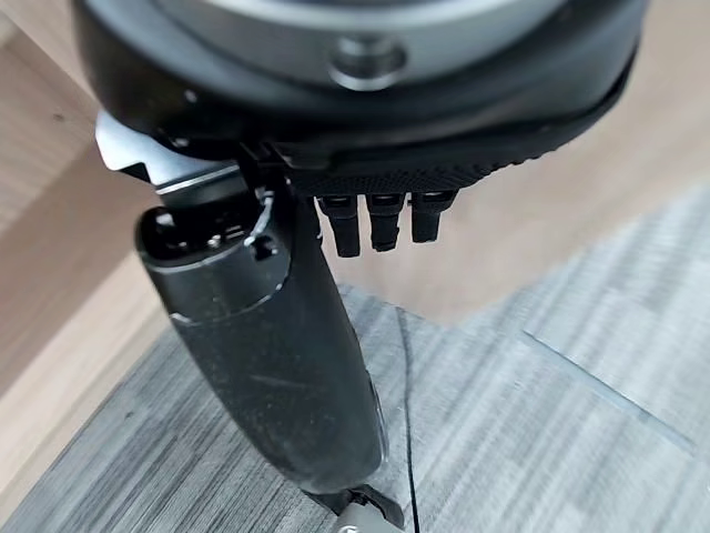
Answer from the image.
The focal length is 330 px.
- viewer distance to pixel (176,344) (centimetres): 57
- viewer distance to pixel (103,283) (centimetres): 51
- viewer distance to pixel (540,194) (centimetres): 14
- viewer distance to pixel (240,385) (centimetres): 6
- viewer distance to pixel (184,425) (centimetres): 54
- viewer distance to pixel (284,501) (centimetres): 51
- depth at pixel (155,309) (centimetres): 52
